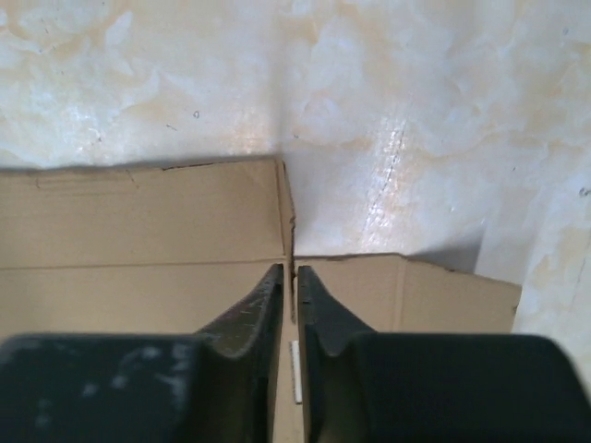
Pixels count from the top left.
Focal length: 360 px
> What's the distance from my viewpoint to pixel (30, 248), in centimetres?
I'd say 20.5 centimetres.
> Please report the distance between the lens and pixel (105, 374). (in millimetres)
About 31 millimetres.
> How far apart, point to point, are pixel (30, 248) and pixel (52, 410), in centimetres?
It's about 22.0 centimetres.
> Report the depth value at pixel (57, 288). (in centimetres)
Close to 21.6 centimetres.
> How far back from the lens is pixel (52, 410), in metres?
0.030 metres from the camera.
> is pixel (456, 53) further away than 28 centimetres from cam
No
